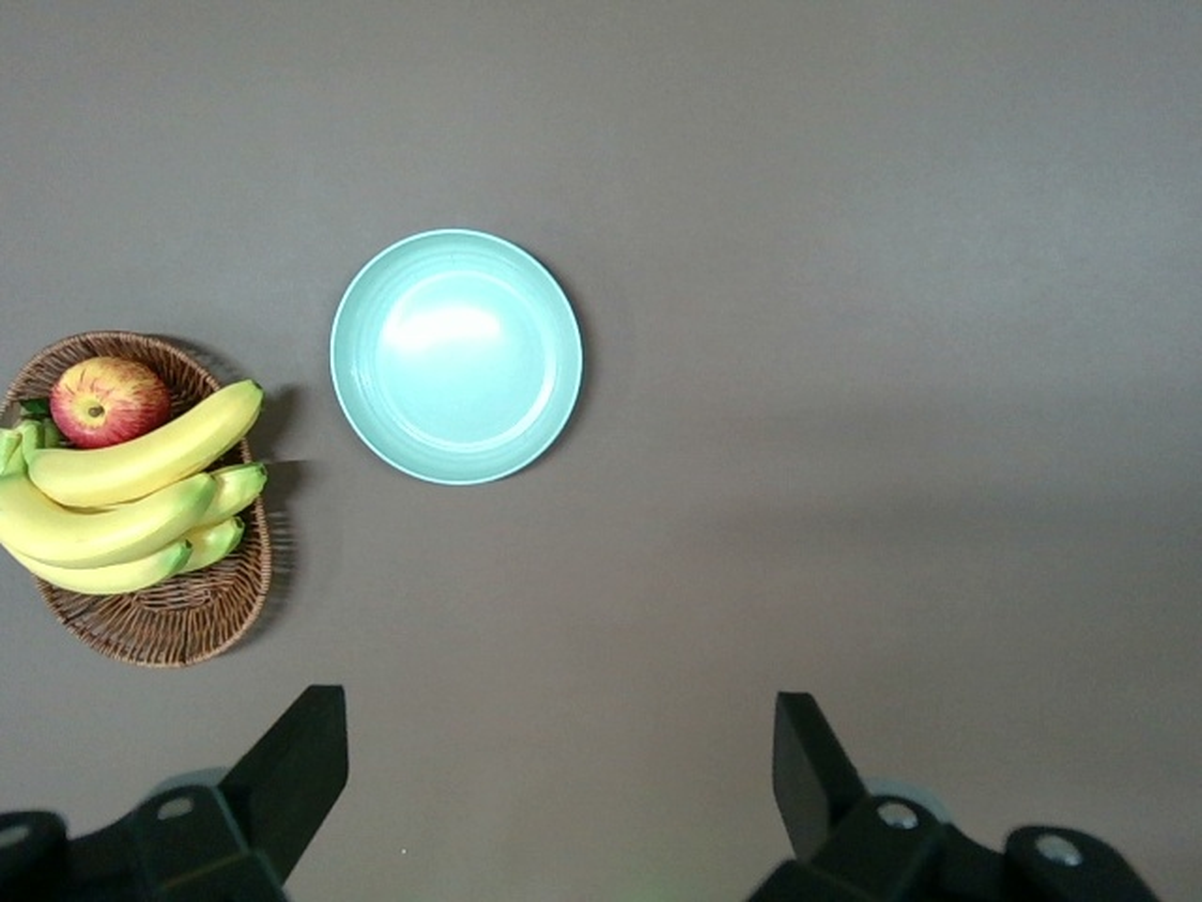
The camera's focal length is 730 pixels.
### Would the plate at (457, 356) make it through a 4 in-wide passage?
No.

